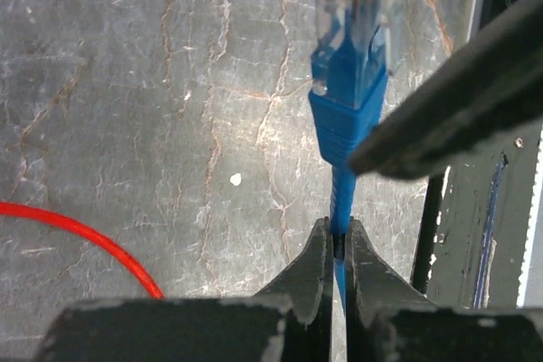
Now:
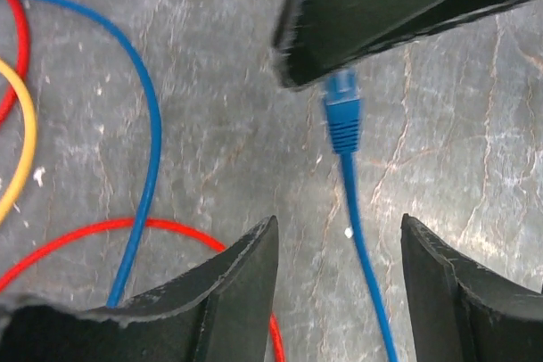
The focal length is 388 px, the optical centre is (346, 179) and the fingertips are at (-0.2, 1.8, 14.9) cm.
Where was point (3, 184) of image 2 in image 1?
out of view
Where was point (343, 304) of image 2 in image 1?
[239, 260]
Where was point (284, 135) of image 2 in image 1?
[135, 65]
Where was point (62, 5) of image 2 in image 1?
out of view
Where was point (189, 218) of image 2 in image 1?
[8, 192]
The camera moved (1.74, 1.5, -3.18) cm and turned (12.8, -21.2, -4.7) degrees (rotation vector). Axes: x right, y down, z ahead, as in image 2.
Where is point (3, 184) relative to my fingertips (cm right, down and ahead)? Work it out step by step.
In image 1: out of view, so can't triangulate
Depth ≈ 23.9 cm
Right of the camera ≈ -21.4 cm
Down from the camera ≈ 0.3 cm
Offset = (right, down, depth) - fingertips = (-21.4, 0.3, 23.9) - (-0.2, 1.8, 14.9) = (-21.2, -1.5, 9.0) cm
Is that point where the fingertips would close? no
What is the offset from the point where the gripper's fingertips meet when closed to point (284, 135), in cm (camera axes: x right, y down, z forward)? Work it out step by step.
In image 1: (135, 65)
Lens distortion: small, but the point shifts too little to triangulate reliably
Depth ≈ 27.3 cm
Right of the camera = (x - centre x) × depth / focal length = (284 - 346) × 27.3 / 388 = -4.4 cm
Down from the camera = (y - centre y) × depth / focal length = (135 - 179) × 27.3 / 388 = -3.1 cm
Offset = (right, down, depth) - fingertips = (-4.4, -3.1, 27.3) - (-0.2, 1.8, 14.9) = (-4.2, -4.9, 12.4) cm
Is that point where the fingertips would close? no
